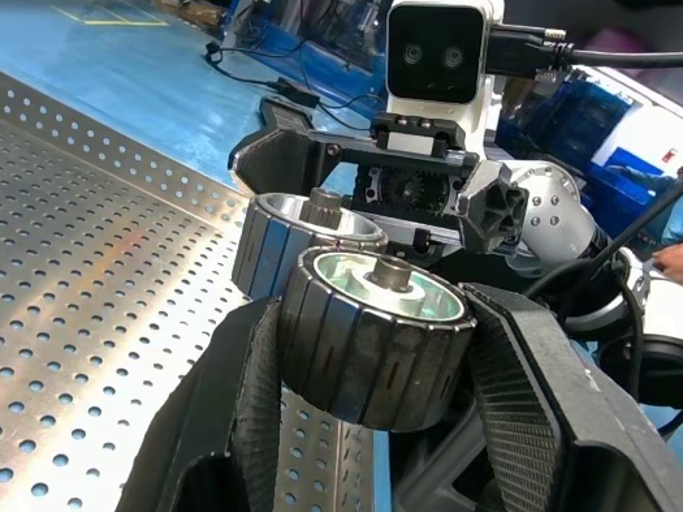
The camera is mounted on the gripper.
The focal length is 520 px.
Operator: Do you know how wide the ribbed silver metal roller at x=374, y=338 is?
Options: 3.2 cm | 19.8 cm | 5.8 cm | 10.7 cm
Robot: 3.2 cm
